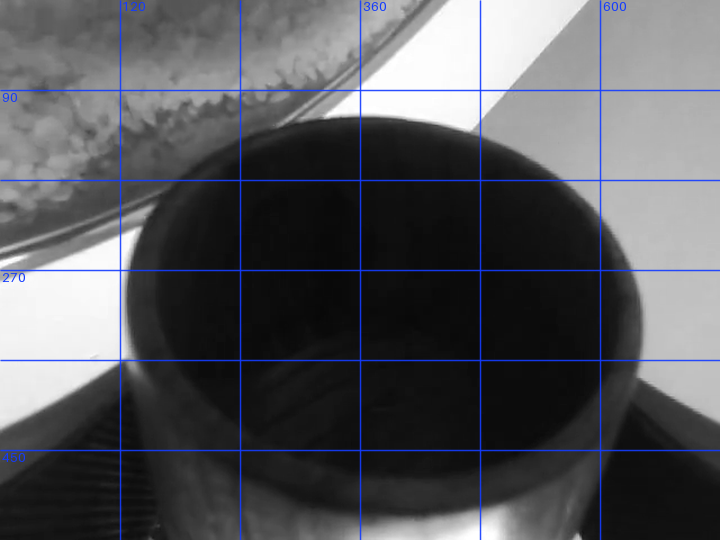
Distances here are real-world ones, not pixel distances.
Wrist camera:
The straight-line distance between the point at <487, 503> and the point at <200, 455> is 3cm.
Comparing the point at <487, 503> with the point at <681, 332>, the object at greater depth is the point at <681, 332>.
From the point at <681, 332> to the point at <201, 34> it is 46cm.
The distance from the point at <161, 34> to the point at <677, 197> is 44cm.
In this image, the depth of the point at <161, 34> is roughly 10cm.
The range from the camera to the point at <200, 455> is 6cm.
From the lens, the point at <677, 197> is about 43cm away.
